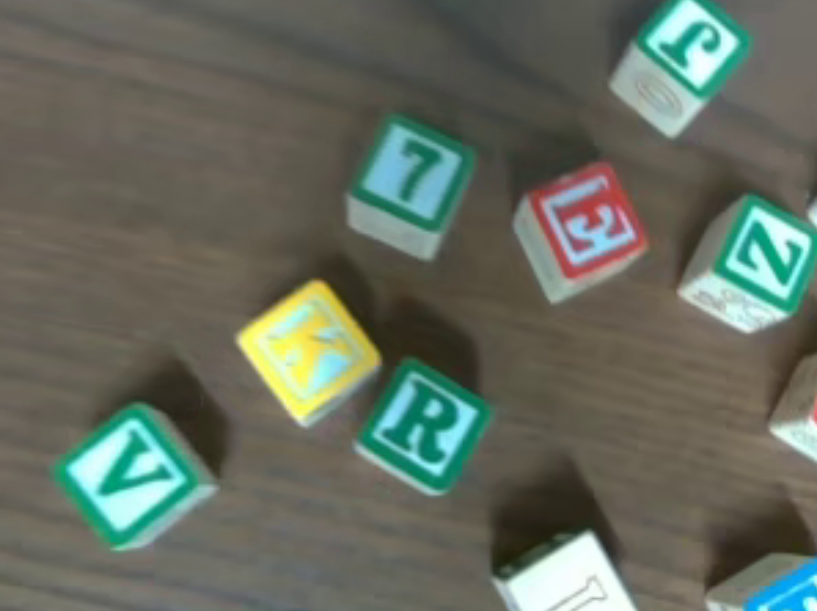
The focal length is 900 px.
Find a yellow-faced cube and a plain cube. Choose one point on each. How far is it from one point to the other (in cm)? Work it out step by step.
Yellow-faced cube: pixel (312, 353), depth ~ 25.5 cm
Plain cube: pixel (562, 593), depth ~ 25.5 cm
Difference in the image plane ~ 9.9 cm
Depth difference = 25.5 - 25.5 = 0.0 cm
Distance = sqrt(difference in the image plane**2 + depth difference**2) = sqrt(9.9**2 + 0.0**2) = 9.9 cm
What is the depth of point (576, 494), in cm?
29.0
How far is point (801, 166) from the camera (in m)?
0.316
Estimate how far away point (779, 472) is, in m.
0.299
